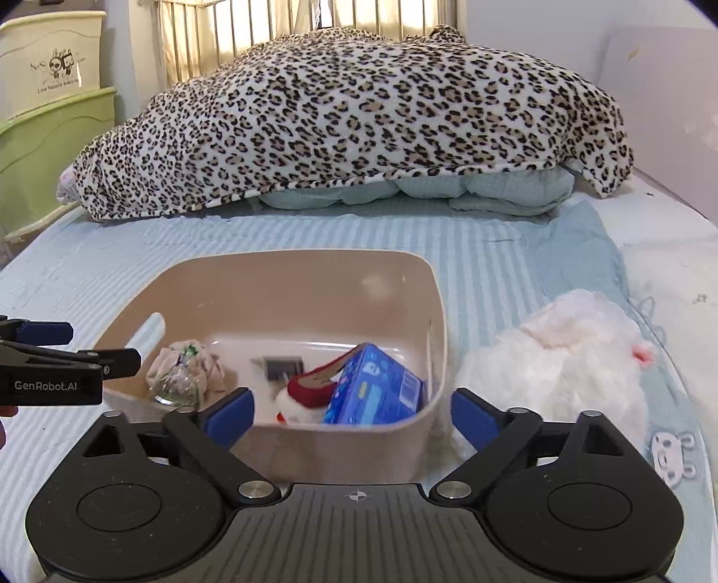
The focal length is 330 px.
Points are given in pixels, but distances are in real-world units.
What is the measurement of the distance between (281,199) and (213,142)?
0.653 ft

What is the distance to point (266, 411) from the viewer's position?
312mm

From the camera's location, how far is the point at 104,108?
0.96 metres

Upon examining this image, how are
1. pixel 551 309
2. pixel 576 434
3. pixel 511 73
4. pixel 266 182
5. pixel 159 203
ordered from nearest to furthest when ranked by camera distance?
1. pixel 576 434
2. pixel 551 309
3. pixel 511 73
4. pixel 266 182
5. pixel 159 203

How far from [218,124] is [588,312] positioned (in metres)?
0.71

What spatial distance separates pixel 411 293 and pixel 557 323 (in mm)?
141

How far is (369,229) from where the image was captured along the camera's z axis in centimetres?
59.9

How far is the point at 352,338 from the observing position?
1.230 ft

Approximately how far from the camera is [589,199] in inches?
21.50

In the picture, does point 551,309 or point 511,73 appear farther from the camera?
point 511,73

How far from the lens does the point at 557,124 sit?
0.46m

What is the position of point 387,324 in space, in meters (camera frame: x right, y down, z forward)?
(0.031, 0.011, 0.358)

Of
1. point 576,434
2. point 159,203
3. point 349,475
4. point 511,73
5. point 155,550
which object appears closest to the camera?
point 155,550

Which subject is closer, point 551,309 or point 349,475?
point 349,475

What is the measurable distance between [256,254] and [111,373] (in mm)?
213

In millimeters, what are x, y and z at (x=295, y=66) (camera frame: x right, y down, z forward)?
(-128, -509, 541)

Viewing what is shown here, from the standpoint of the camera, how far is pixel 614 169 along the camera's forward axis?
0.48 meters

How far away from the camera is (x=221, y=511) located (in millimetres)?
49

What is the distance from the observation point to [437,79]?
0.48 meters

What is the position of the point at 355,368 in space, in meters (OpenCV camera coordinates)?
(-0.002, 0.045, 0.281)

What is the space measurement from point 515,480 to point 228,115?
73.7cm

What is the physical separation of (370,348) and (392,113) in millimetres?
453

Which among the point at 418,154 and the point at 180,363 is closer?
the point at 180,363
